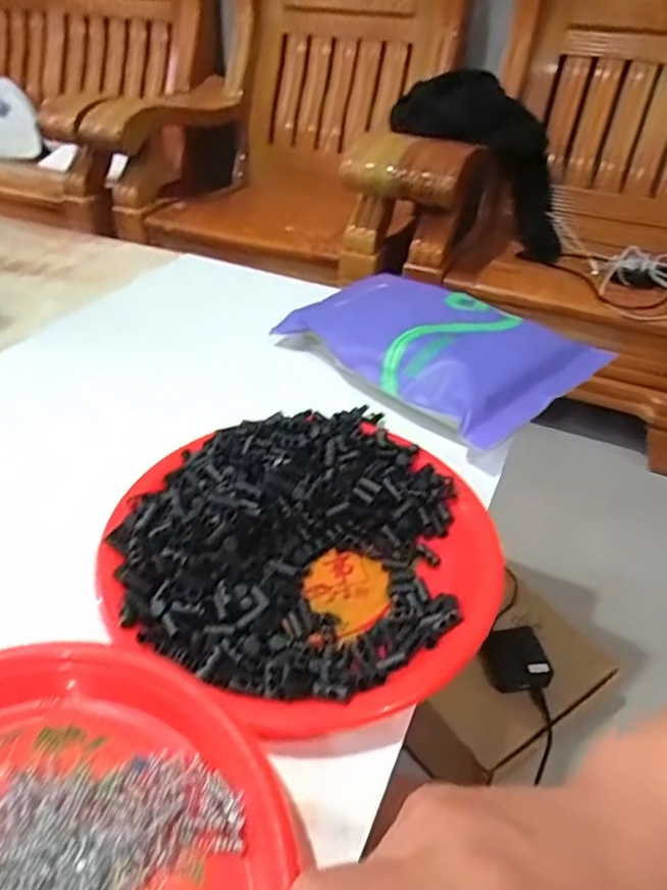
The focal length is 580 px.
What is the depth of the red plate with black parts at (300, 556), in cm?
38.6
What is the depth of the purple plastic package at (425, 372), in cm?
59.2
